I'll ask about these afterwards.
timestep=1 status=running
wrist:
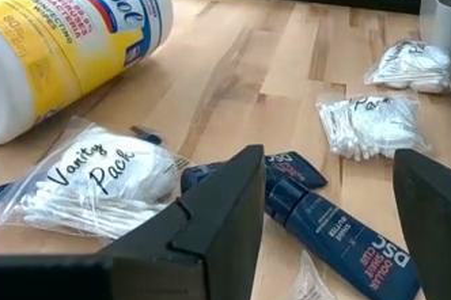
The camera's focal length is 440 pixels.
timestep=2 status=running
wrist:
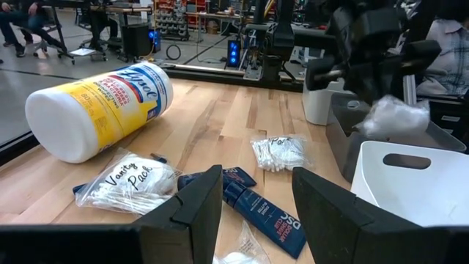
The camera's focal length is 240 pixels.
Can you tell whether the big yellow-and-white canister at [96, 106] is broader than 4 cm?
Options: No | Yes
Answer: Yes
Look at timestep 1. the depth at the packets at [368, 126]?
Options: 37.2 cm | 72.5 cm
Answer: 37.2 cm
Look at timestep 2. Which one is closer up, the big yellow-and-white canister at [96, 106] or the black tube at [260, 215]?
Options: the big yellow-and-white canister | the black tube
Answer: the black tube
